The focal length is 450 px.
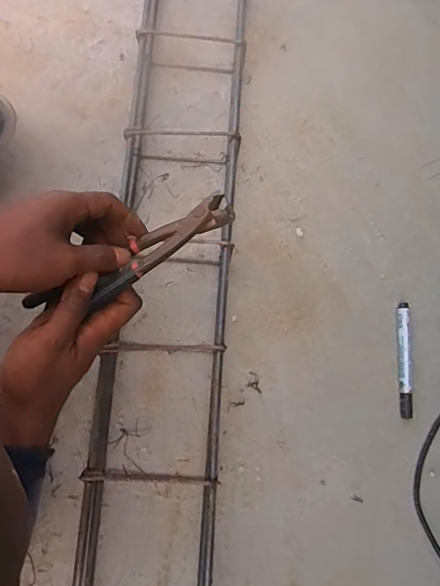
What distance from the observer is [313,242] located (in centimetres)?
61.3

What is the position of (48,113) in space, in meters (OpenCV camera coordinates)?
(-0.244, -0.255, 0.645)

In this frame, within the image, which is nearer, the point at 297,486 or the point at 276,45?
the point at 297,486

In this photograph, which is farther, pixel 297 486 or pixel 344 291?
pixel 344 291

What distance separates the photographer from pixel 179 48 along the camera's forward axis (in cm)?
66.3

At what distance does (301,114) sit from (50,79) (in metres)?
0.36

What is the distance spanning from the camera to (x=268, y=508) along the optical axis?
533 mm

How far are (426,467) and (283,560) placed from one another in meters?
0.20

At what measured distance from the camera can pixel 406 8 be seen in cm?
70.6

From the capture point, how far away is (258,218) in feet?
2.02

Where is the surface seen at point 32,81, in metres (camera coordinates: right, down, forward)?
(-0.271, -0.305, 0.654)

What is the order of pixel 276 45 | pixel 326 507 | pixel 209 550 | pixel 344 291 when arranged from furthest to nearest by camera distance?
pixel 276 45 > pixel 344 291 > pixel 326 507 > pixel 209 550

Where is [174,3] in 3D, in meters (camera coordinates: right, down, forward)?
(-0.070, -0.444, 0.695)

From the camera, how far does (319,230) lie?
0.62m

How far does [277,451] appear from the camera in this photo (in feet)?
1.80

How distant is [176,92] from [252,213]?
21.7 centimetres

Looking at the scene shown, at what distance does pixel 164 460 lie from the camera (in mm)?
542

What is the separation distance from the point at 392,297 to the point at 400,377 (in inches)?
4.17

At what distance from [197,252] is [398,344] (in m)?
0.28

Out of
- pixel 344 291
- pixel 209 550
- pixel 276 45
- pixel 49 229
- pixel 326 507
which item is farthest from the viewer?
pixel 276 45

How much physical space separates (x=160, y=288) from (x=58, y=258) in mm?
253

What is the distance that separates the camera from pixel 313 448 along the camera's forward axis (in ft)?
1.81
